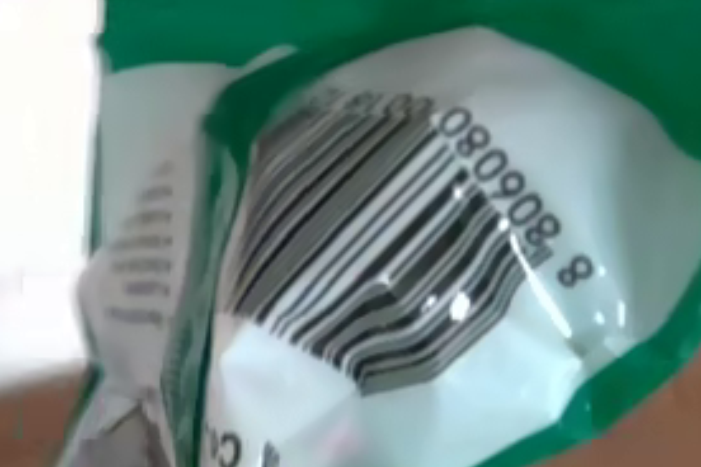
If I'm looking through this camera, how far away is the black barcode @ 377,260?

about 8.7 cm

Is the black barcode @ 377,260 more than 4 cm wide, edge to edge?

no

